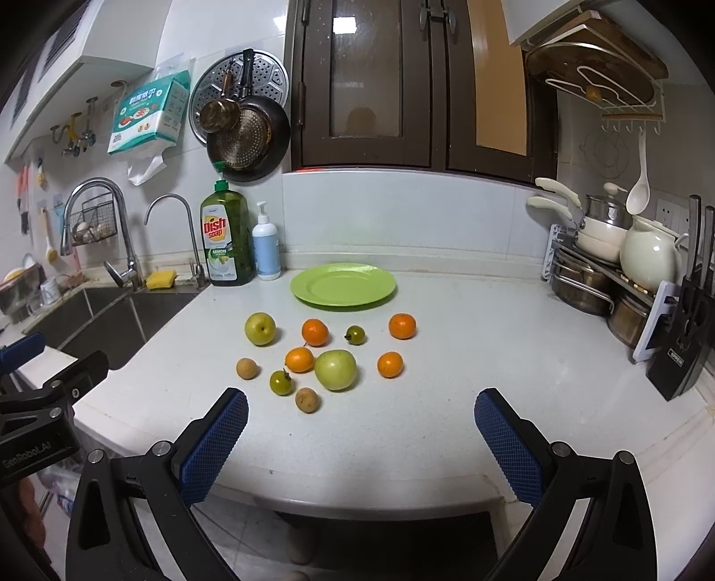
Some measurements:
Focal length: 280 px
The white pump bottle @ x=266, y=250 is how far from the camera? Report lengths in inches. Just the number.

23.3

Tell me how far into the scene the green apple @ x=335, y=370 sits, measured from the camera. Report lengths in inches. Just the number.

11.9

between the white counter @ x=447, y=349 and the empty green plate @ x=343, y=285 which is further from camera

empty green plate

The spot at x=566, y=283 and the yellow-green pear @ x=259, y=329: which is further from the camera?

spot at x=566, y=283

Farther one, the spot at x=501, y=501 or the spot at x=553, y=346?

spot at x=553, y=346

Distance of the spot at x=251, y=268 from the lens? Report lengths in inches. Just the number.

24.5

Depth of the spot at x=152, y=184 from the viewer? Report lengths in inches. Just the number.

23.2

